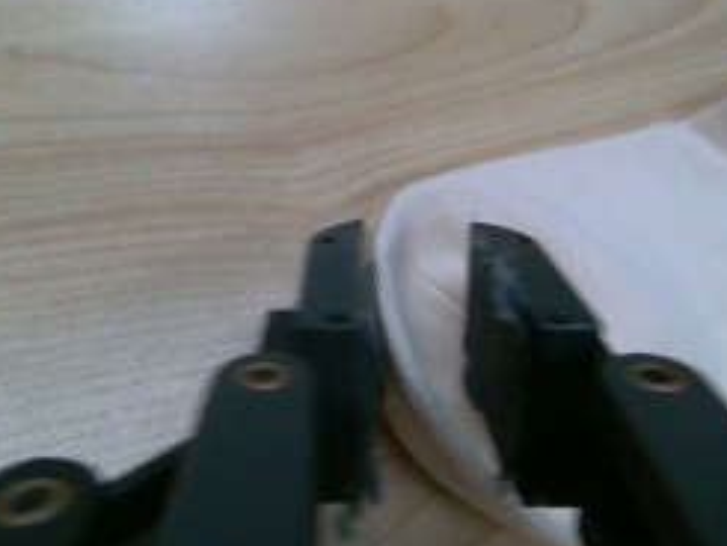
1. What's the distance to pixel column 28, row 304 from the camera position?
About 102 millimeters.
2. How far back from the lens is pixel column 618, row 66?
Its depth is about 165 millimeters.
3. I want the one farther from the camera, pixel column 48, row 161 or pixel column 262, row 419.
It would be pixel column 48, row 161.
